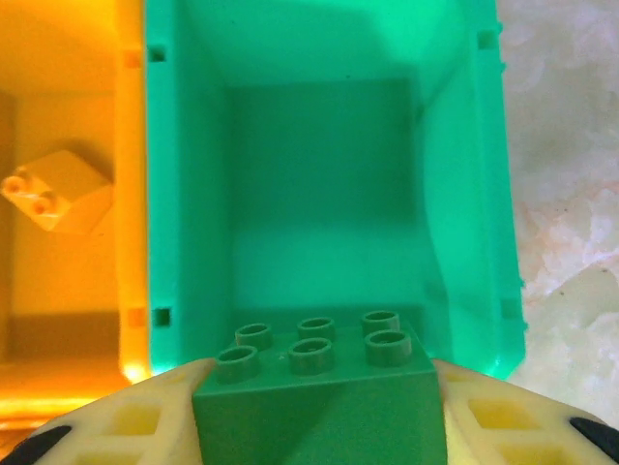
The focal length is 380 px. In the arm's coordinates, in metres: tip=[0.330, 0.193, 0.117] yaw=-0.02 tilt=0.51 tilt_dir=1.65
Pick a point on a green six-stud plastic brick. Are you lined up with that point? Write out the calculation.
Green six-stud plastic brick: at (319, 383)
Spot straight below the gripper: (319, 380)
Offset right in the picture ~ 0.002 m
Offset up in the picture ~ 0.008 m
Picture right, in the arm's axes = (cos(yaw), sin(yaw)) = (cos(-0.02), sin(-0.02)) = (1.000, -0.020)
Picture up, in the arm's axes = (-sin(yaw), cos(yaw)) = (0.020, 1.000)
Move = offset right * picture right + offset up * picture up = 0.002 * (1.000, -0.020) + 0.008 * (0.020, 1.000) = (0.002, 0.008) m
New position = tip + move = (0.330, 0.193) + (0.002, 0.008) = (0.332, 0.201) m
Length of the move = sqrt(0.002**2 + 0.008**2) = 0.008 m
Lined up (within 0.02 m)? 0.008 < 0.02, so yes
